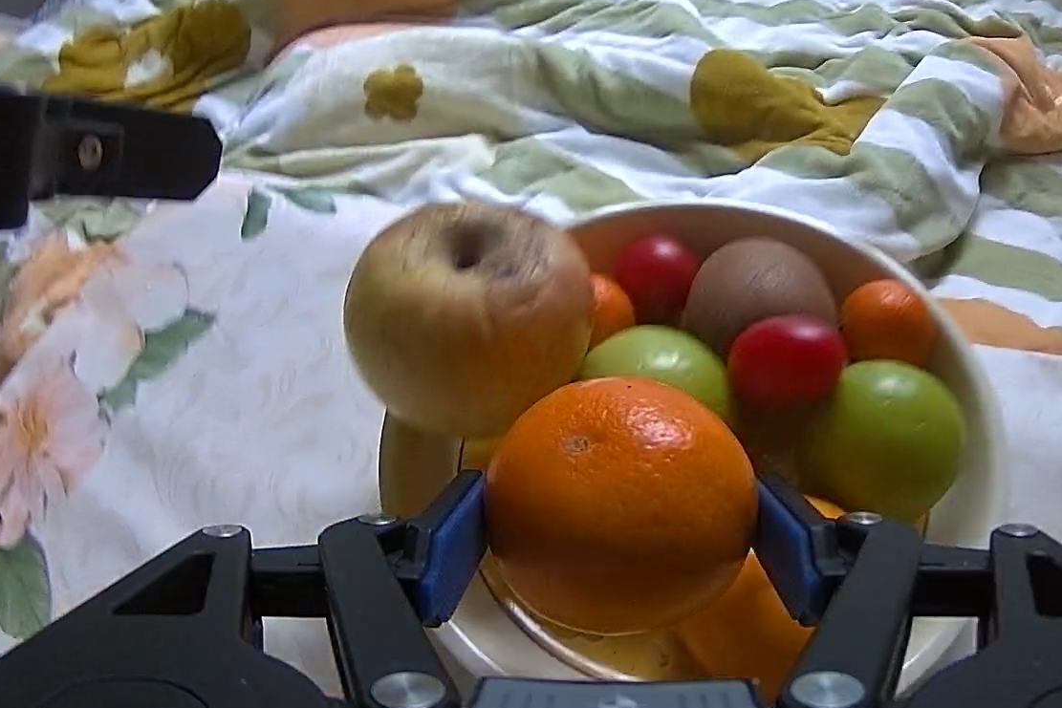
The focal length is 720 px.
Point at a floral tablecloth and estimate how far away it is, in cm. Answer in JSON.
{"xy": [175, 398], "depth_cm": 26.1}
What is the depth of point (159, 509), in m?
0.228
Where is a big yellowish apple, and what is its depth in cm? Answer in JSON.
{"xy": [466, 312], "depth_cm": 17.5}
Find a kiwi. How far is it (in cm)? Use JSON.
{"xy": [757, 293], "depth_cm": 22.9}
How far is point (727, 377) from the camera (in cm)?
20.4
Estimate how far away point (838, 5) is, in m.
0.794
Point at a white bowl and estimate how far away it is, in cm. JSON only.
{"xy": [977, 398], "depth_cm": 20.9}
